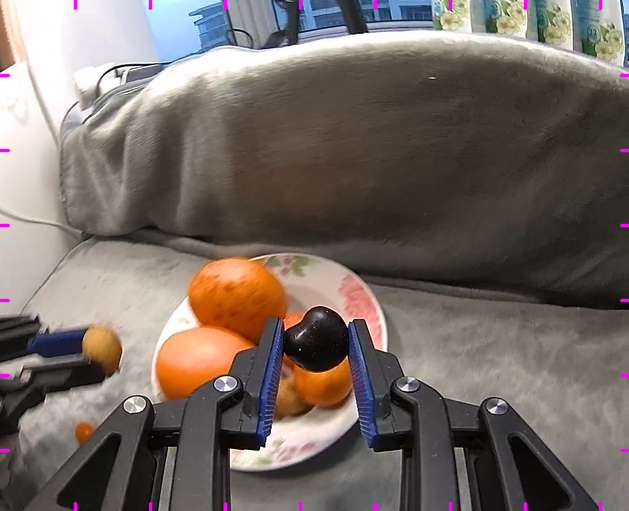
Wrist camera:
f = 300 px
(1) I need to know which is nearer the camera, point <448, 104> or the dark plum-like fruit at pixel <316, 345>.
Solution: dark plum-like fruit at pixel <316, 345>
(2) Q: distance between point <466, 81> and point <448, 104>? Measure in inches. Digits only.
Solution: 0.7
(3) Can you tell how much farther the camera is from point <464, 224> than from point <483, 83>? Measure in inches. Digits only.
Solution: 2.8
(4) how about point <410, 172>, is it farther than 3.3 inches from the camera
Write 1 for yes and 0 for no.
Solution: 1
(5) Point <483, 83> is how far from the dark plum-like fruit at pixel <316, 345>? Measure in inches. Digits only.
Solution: 6.4
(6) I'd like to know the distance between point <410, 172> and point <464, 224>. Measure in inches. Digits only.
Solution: 2.2
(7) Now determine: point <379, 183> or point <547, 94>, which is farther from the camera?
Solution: point <379, 183>
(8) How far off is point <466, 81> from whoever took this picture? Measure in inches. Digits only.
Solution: 5.2
